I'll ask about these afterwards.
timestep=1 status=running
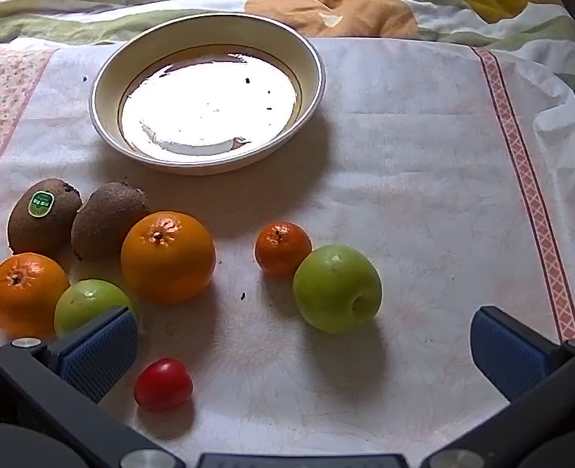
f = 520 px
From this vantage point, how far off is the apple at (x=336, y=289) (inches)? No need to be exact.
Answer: 12 inches
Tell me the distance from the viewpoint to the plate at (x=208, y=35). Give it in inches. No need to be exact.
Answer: 19 inches
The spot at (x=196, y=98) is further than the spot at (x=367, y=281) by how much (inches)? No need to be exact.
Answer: 6 inches
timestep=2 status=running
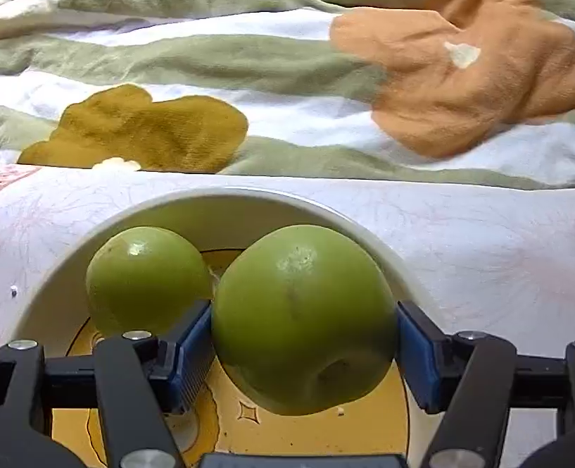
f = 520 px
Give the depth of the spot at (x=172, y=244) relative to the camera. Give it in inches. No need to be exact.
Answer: 8 inches
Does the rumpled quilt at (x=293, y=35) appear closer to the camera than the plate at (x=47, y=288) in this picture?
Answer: no
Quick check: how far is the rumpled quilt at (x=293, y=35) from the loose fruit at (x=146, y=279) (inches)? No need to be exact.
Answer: 17 inches
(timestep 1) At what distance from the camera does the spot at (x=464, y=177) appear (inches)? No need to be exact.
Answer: 16 inches
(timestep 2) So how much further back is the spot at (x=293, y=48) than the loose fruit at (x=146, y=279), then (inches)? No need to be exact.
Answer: 13 inches
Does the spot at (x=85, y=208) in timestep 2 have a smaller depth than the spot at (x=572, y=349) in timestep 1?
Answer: no
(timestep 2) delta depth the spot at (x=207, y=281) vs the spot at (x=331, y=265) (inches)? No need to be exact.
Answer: 4 inches
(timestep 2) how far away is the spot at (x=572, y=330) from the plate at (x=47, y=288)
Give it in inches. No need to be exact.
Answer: 9 inches
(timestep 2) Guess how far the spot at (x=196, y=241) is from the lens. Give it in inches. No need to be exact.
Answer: 10 inches
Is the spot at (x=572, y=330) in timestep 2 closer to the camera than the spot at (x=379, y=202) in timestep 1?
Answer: yes
